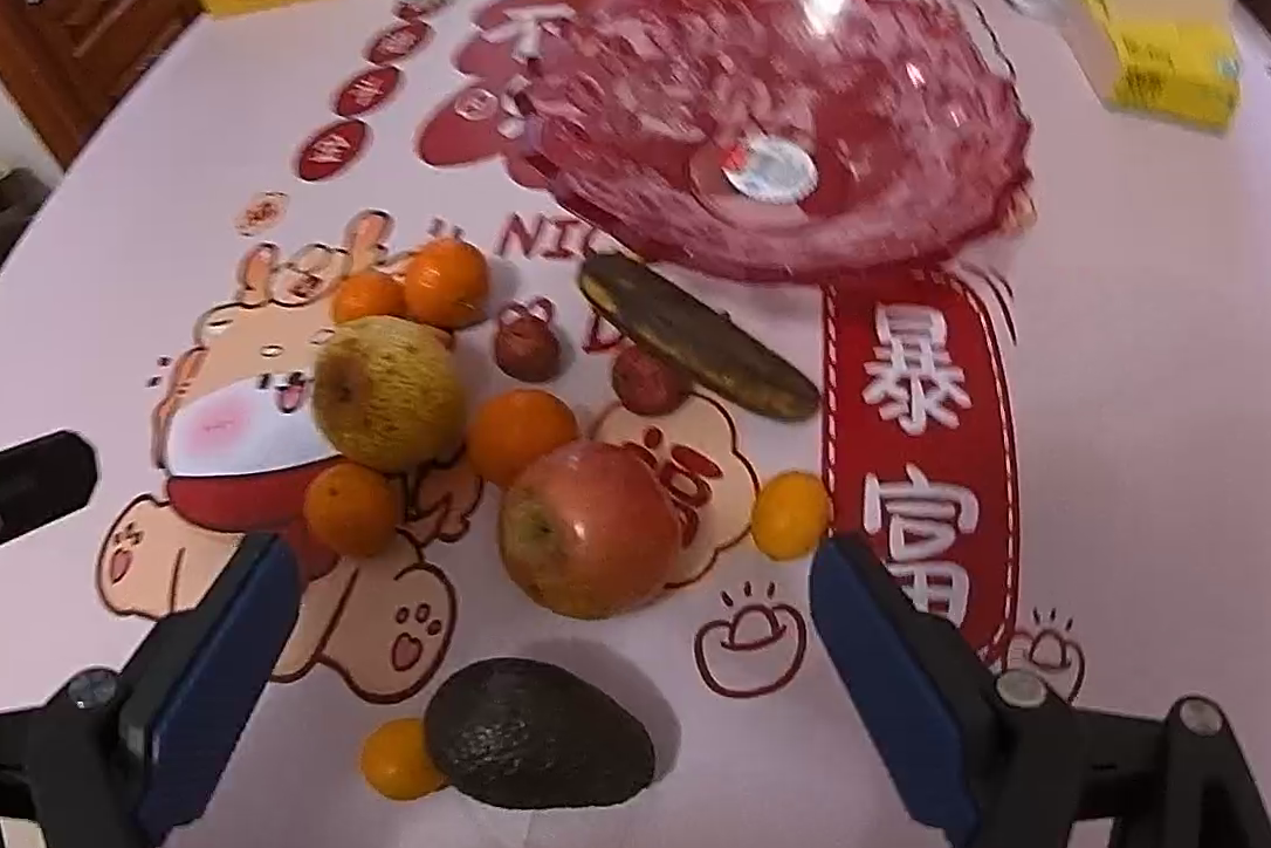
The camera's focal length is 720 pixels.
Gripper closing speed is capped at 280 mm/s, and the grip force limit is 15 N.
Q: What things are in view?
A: There are small orange fruits, a red apple, a round yellowish fruit, an avocado, a long dark fruit, small reddish fruits, a red bowl and a yellow box.
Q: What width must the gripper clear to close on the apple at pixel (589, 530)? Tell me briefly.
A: A grasp on the apple at pixel (589, 530) requires a jaw opening of about 0.065 m.
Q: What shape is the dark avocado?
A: It is oval, like an egg.
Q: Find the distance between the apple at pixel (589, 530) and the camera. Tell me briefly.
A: The camera sees the apple at pixel (589, 530) at a depth of 0.240 m.
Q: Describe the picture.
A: A gripper with blue pads reaches over a table with a cartoon-printed pink cover, where assorted fruit lies near a shiny red bowl.
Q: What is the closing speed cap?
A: The closing speed is capped at 280 mm/s.
